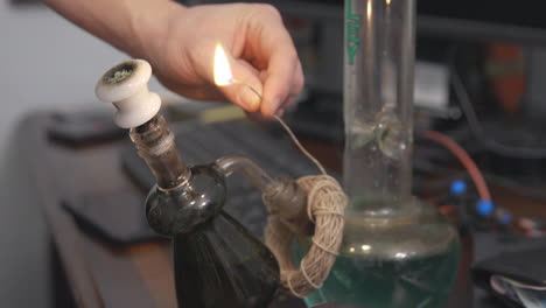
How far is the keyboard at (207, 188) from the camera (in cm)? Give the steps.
Edge pixels: (145, 212), (316, 216)
Real span ≈ 16.8 cm
Apparent span = √((316 - 145)² + (216 - 212)²) = 171 px
Focal length ≈ 1200 px
Distance from the camera = focal length × real span / apparent span = 1200 × 16.8 / 171 = 117.9 cm
